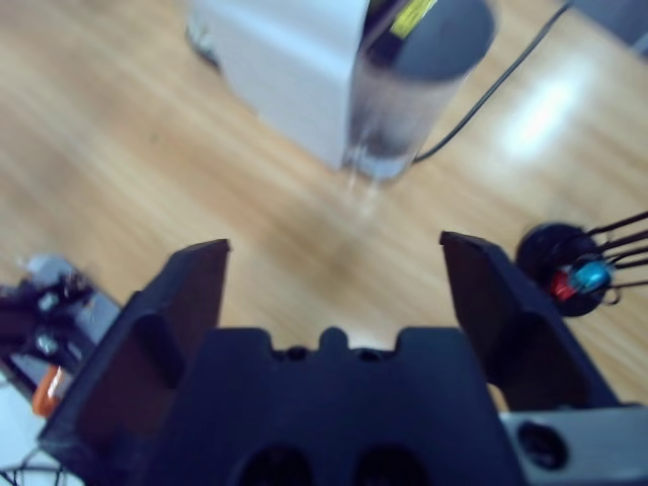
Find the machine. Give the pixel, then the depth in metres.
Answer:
(294,61), 0.247 metres

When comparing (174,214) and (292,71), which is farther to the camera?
(174,214)

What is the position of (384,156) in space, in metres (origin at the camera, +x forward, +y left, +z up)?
(0.304, -0.053, 0.102)

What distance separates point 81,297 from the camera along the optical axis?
30.9 cm

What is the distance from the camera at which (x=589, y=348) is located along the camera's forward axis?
33.9cm

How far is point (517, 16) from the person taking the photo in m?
0.42

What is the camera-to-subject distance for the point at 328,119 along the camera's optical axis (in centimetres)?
28.4

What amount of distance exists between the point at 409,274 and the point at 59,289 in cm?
37.1

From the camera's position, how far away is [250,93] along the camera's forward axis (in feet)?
1.13

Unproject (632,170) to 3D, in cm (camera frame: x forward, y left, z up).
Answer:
(38.1, -39.1, 11.3)

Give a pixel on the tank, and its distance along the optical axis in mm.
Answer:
[420,80], 200 mm

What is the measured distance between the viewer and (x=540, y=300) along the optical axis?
7.6 cm

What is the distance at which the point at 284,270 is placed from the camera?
1.126 feet

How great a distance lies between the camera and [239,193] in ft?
1.18

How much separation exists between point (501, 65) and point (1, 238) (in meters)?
0.67

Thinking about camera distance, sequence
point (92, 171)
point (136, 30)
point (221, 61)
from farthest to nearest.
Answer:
point (136, 30), point (92, 171), point (221, 61)

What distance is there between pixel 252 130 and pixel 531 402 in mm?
389

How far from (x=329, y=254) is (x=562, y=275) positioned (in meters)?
0.25

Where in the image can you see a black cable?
[503,79]

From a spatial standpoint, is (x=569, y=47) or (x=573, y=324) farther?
(x=569, y=47)
